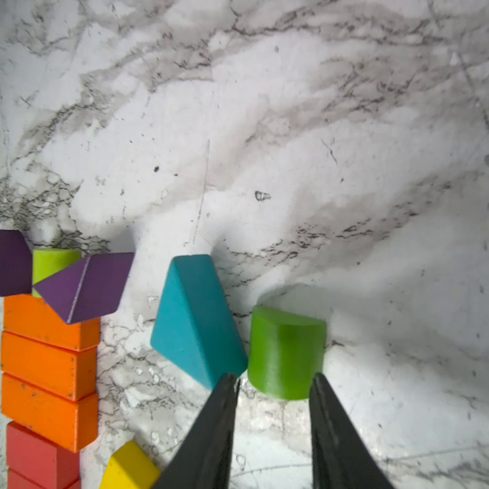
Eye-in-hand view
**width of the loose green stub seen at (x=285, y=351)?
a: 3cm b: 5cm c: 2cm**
a: 3cm

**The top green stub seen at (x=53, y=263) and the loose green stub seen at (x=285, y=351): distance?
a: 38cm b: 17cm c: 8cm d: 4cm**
b: 17cm

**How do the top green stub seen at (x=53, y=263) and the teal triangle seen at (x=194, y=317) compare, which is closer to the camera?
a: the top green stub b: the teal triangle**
b: the teal triangle

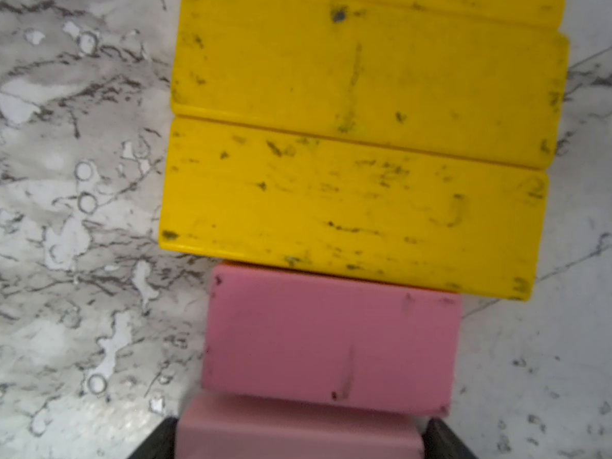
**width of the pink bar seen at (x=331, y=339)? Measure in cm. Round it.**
3cm.

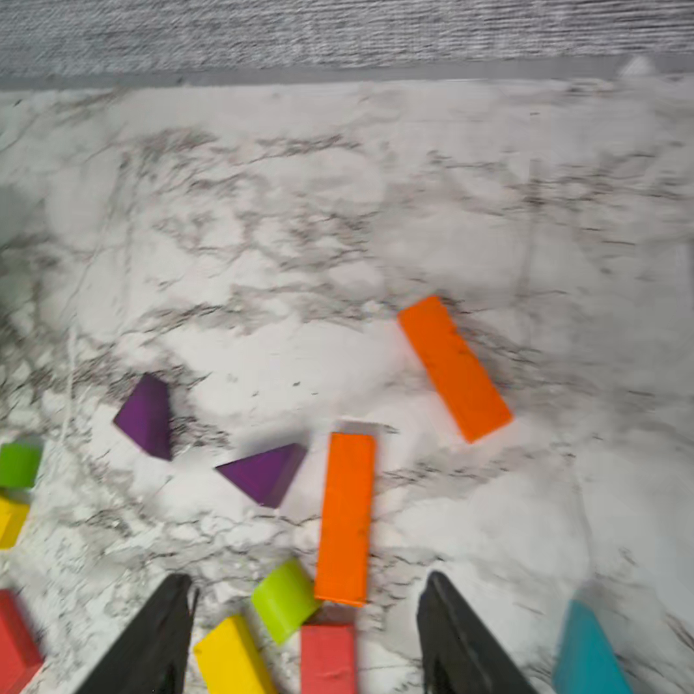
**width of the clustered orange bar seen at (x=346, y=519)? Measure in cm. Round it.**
3cm.

